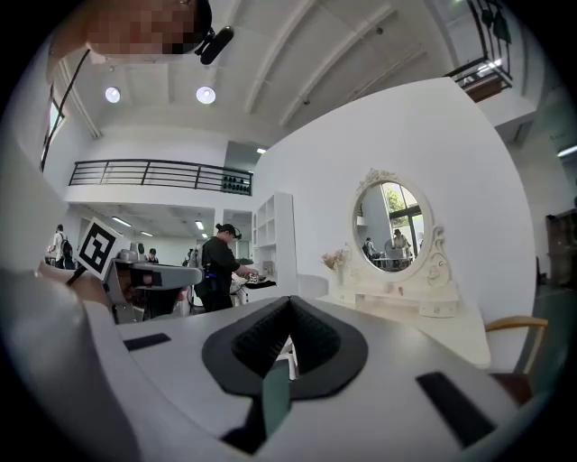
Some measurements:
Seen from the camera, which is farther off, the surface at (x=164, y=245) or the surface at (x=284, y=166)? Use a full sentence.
When the surface at (x=164, y=245) and the surface at (x=284, y=166) are compared by camera distance, the farther is the surface at (x=164, y=245).
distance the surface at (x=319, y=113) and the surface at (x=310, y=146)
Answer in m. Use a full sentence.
The estimated distance from the surface at (x=310, y=146) to the surface at (x=319, y=113) is 4.16 m.
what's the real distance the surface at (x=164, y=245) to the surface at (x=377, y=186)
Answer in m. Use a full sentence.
The surface at (x=164, y=245) and the surface at (x=377, y=186) sit about 6.14 m from each other.
